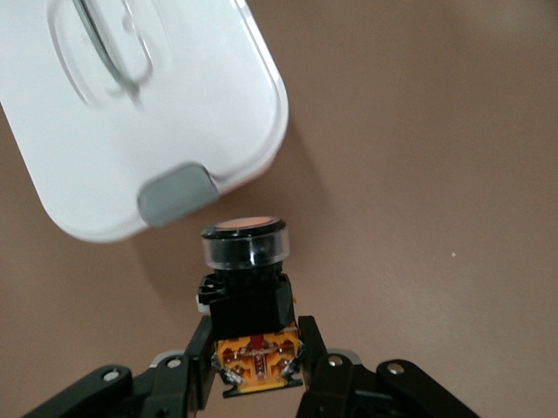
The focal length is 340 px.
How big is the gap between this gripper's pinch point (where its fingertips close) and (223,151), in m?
0.162

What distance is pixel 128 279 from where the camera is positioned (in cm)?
44.3

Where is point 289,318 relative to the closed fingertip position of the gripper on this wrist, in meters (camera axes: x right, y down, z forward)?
(0.014, -0.017, -0.032)

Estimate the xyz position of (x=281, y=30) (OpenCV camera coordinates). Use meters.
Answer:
(0.000, -0.234, 0.437)

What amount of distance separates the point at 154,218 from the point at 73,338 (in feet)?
0.955

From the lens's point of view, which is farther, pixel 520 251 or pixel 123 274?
pixel 123 274

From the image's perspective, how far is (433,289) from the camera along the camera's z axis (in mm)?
396

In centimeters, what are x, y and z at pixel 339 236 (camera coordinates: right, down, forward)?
(7.2, 3.2, 41.4)

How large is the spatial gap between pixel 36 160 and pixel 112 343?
26.1cm

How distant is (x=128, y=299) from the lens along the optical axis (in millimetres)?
441

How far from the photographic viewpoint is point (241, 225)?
135 mm

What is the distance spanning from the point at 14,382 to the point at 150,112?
436 millimetres

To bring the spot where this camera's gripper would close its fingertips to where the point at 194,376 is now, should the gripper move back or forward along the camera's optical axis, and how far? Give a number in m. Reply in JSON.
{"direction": "back", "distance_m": 0.044}

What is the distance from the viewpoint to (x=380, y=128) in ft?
1.363

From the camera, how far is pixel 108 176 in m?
0.290

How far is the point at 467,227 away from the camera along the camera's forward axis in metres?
0.396

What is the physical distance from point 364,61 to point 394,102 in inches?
2.57

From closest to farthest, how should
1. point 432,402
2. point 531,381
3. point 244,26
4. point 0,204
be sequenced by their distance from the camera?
point 432,402
point 244,26
point 531,381
point 0,204

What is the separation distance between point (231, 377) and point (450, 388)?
364 mm

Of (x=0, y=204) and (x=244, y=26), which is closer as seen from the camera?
(x=244, y=26)

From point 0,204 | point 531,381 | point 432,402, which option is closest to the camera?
point 432,402

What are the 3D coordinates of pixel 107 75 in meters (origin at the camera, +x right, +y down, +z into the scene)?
(-0.153, -0.119, 0.294)

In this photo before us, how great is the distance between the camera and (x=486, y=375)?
1.258 ft

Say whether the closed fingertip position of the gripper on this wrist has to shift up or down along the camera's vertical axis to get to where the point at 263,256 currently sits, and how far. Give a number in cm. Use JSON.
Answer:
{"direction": "up", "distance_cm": 4.2}

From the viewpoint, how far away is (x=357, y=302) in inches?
15.98

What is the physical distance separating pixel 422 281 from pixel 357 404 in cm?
32.8
